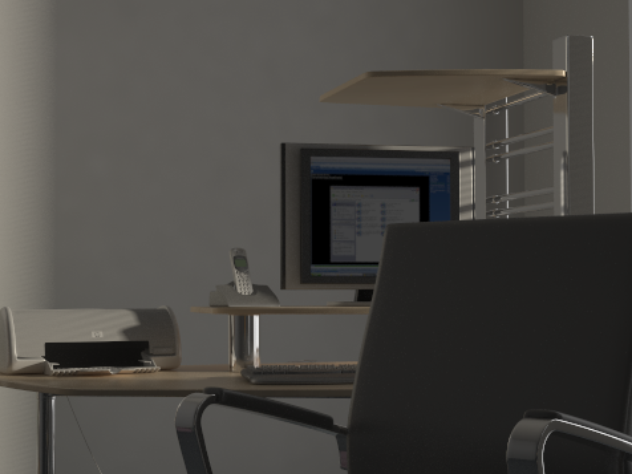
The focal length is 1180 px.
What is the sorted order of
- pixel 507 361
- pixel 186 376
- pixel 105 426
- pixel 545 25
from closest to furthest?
pixel 507 361
pixel 186 376
pixel 105 426
pixel 545 25

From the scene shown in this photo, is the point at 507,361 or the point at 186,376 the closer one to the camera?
the point at 507,361

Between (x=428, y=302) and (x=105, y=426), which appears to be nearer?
(x=428, y=302)

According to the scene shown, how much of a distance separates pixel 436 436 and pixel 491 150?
1.69 m

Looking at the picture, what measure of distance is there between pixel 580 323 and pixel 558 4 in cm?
321

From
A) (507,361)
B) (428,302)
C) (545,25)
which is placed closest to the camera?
(507,361)

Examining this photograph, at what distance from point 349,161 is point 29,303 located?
1797mm

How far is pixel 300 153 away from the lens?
9.86ft

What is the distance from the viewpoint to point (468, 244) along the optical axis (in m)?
1.92

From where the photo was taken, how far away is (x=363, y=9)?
4792 millimetres

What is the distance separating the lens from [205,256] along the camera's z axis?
4549 mm

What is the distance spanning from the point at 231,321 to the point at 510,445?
1.58 metres

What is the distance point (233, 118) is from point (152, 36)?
44 cm

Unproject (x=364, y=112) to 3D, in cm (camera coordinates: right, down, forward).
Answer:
(20, -50, 477)

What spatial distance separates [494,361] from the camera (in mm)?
1806

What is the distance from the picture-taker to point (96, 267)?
442cm

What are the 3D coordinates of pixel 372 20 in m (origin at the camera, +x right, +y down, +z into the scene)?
(0.23, -0.88, 4.80)

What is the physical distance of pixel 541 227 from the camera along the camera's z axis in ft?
6.07

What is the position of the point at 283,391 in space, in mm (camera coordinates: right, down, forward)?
(-66, 311, 2368)

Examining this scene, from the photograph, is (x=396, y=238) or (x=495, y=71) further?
(x=495, y=71)

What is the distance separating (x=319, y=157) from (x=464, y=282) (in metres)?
1.17

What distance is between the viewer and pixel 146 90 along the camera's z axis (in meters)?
4.51

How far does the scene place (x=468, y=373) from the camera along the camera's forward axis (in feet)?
5.99
